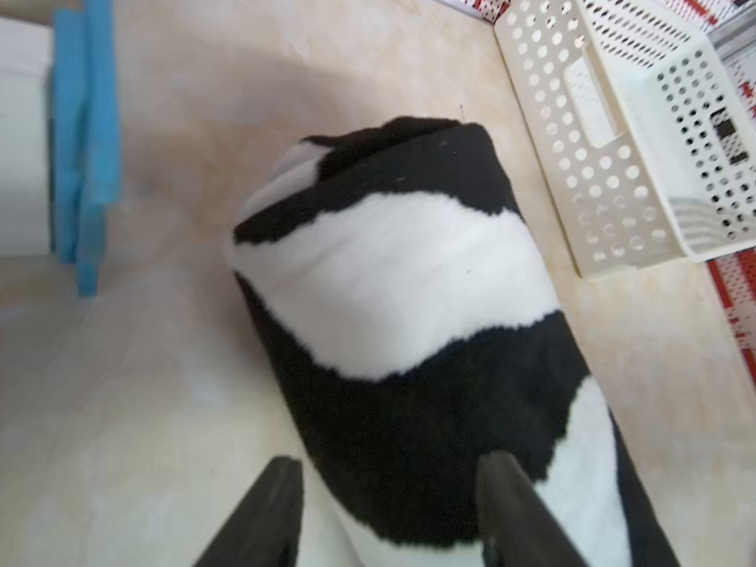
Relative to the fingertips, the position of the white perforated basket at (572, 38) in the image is higher.
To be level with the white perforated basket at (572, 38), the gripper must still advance 304 mm.
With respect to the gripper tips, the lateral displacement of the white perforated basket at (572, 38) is 146 mm to the right.
